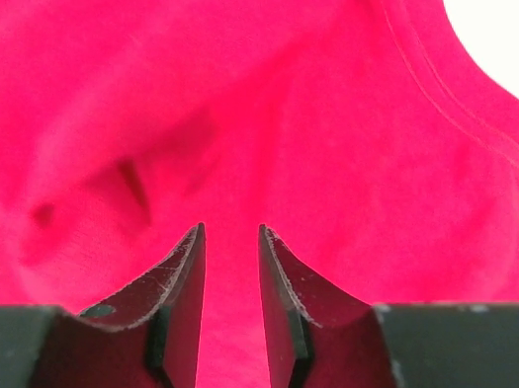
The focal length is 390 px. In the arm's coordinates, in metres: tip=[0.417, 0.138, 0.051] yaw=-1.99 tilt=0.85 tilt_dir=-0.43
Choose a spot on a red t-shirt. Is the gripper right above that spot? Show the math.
Red t-shirt: pixel (123, 95)
Going straight down, the gripper lands at: (231, 227)
Offset right in the picture ~ -0.046 m
Offset up in the picture ~ 0.059 m
Picture right, in the arm's axes = (cos(yaw), sin(yaw)) = (cos(-1.99), sin(-1.99)) = (-0.407, -0.913)
Picture up, in the arm's axes = (-sin(yaw), cos(yaw)) = (0.913, -0.407)
Move = offset right * picture right + offset up * picture up = -0.046 * (-0.407, -0.913) + 0.059 * (0.913, -0.407) = (0.073, 0.018) m
New position = tip + move = (0.417, 0.138) + (0.073, 0.018) = (0.490, 0.156) m
Length of the move = sqrt(0.073**2 + 0.018**2) = 0.075 m
Lined up (within 0.02 m)? 0.075 >= 0.02, so no
